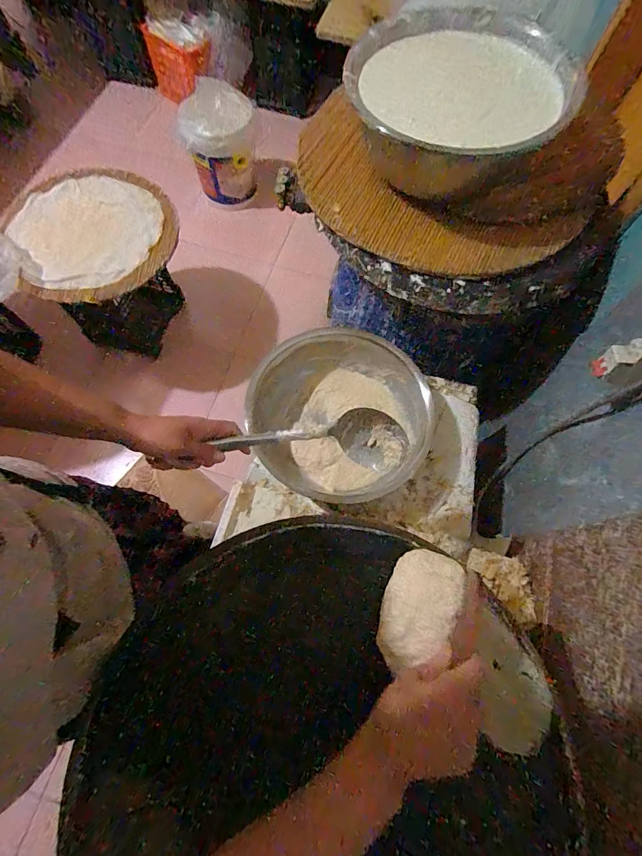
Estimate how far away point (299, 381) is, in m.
0.767
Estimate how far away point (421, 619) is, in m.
0.428
